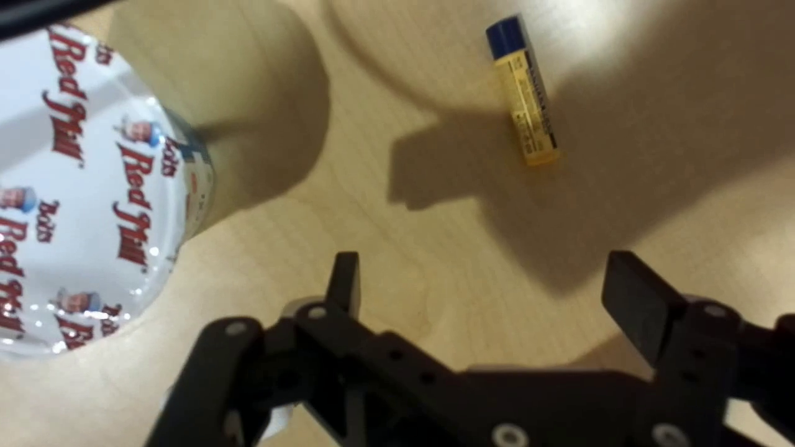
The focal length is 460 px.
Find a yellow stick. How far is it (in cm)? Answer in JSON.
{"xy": [526, 100], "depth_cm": 20.9}
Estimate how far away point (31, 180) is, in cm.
12.3
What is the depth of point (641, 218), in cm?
24.4
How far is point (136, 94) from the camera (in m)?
0.124
